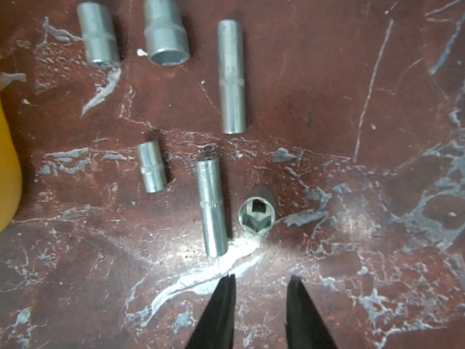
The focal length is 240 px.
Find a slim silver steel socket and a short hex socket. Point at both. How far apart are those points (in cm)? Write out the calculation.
Slim silver steel socket: at (230, 32), depth ~ 10.4 cm
Short hex socket: at (166, 41), depth ~ 10.2 cm
Offset in the image plane ~ 2.7 cm
Depth offset = 10.4 - 10.2 = 0.2 cm
Total distance = sqrt(offset in the image plane**2 + depth offset**2) = sqrt(2.7**2 + 0.2**2) = 2.7 cm
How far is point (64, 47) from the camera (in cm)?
12.6
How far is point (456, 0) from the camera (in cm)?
10.1
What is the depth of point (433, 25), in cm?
10.4
